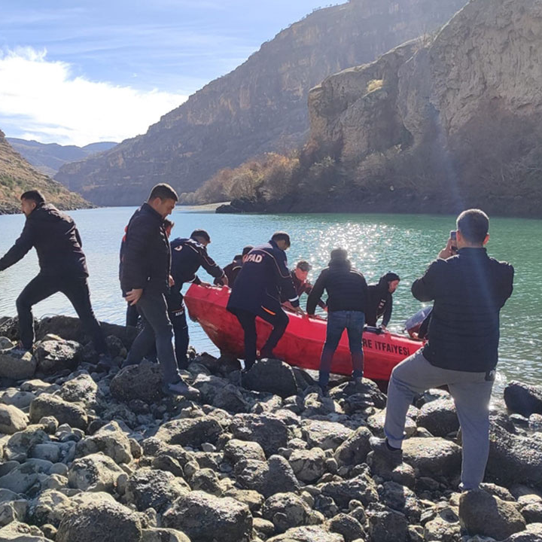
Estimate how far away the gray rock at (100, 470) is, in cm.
397.5
